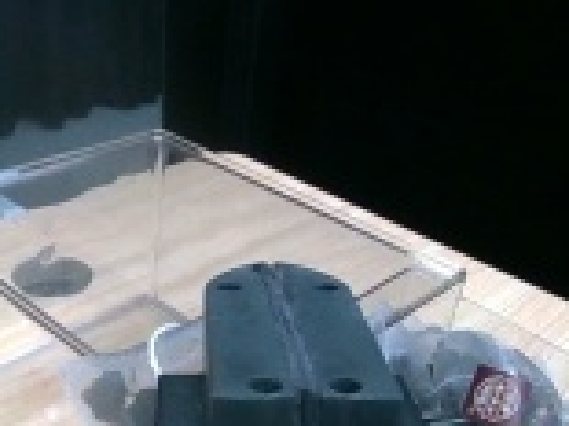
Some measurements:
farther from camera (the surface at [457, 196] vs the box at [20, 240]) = The surface at [457, 196]
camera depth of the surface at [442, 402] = 292 mm
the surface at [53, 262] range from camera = 401 mm
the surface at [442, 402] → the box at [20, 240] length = 212 mm
